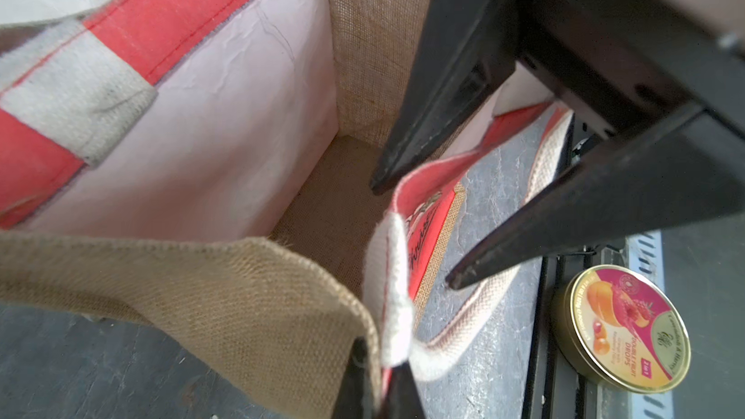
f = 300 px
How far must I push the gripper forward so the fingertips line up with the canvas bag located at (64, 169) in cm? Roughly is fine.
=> 3 cm
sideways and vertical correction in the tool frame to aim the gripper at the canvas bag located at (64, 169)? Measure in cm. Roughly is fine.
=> left by 11 cm and up by 4 cm
